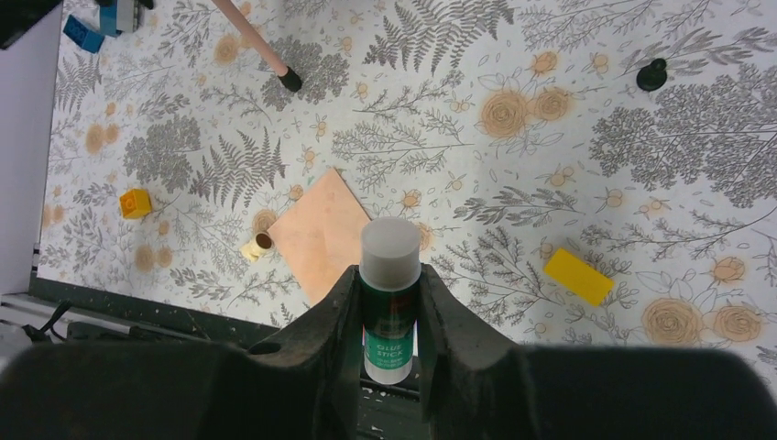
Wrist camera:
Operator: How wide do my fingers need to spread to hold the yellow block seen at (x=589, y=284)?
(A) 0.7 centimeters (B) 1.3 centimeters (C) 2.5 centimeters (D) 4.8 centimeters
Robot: (C) 2.5 centimeters
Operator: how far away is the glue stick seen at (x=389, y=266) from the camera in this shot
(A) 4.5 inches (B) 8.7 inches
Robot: (A) 4.5 inches
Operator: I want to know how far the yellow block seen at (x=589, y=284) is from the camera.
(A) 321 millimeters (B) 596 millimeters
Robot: (A) 321 millimeters
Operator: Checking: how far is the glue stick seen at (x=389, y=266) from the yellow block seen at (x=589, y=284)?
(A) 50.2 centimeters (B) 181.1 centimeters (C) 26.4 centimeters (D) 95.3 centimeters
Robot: (C) 26.4 centimeters
